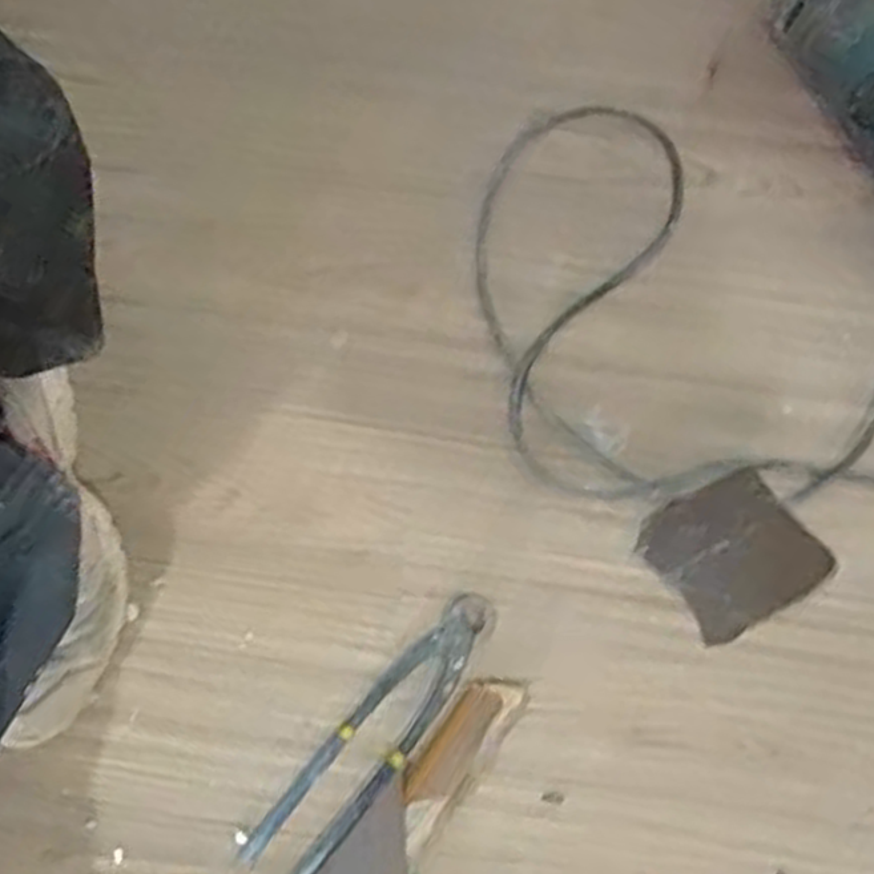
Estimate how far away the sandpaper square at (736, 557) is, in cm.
72.8
